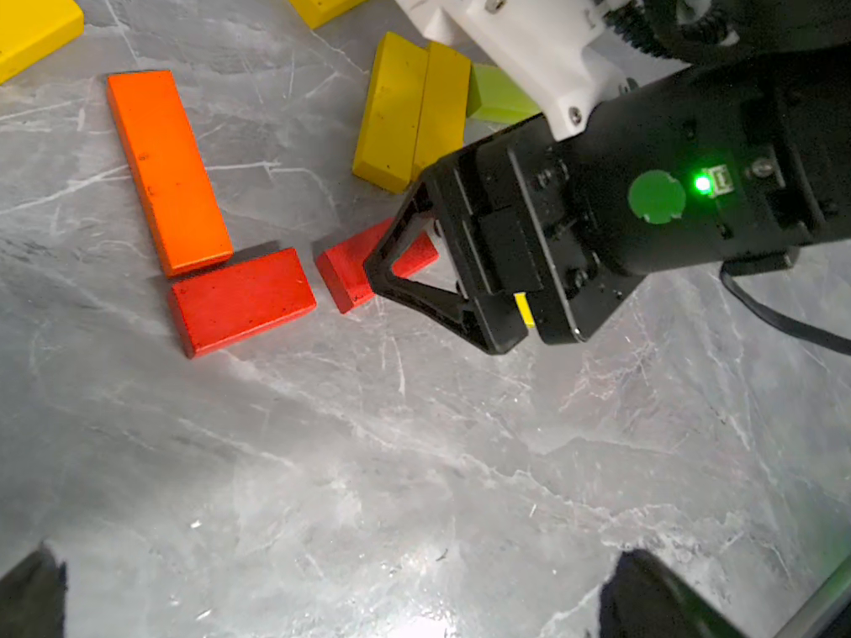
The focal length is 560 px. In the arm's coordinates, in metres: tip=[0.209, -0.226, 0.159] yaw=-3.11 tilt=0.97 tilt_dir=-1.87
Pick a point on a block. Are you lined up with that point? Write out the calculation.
Block: pixel (346, 271)
Where the gripper would land if it went straight down: (185, 552)
Error right in the picture ≈ 0.060 m
Error up in the picture ≈ 0.114 m
Picture right, in the arm's axes = (cos(yaw), sin(yaw)) = (cos(-3.11), sin(-3.11)) = (-1.000, -0.032)
Picture up, in the arm's axes = (-sin(yaw), cos(yaw)) = (0.032, -1.000)
Move = error right × picture right + error up × picture up = 0.060 × (-1.000, -0.032) + 0.114 × (0.032, -1.000) = (-0.056, -0.116) m
Goal = tip + move = (0.209, -0.226) + (-0.056, -0.116) = (0.153, -0.342) m
Length of the move = √((-0.056)² + (-0.116)²) = 0.129 m
Lined up (within 0.02 m)? 0.129 ≥ 0.02, so no
